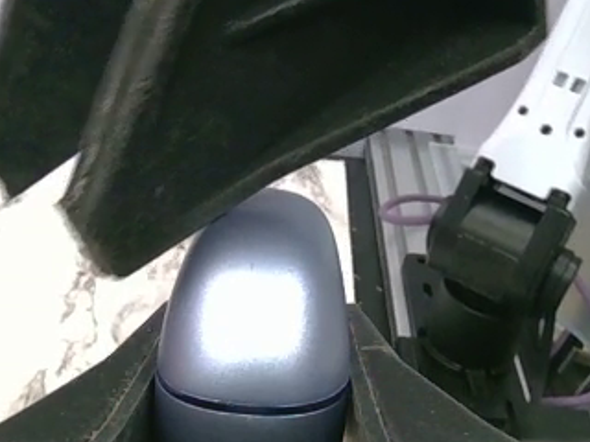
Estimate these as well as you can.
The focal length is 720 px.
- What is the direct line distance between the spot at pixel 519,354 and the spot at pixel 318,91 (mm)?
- About 430 mm
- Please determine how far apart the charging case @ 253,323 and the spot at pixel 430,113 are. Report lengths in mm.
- About 673 mm
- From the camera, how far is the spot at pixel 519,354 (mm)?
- About 499 mm
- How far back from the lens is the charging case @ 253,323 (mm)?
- About 98 mm
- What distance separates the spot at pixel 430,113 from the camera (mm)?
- About 744 mm
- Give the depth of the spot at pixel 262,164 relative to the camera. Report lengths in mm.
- About 110 mm
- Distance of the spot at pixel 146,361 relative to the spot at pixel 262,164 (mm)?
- About 35 mm
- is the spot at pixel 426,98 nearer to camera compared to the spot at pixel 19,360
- Yes
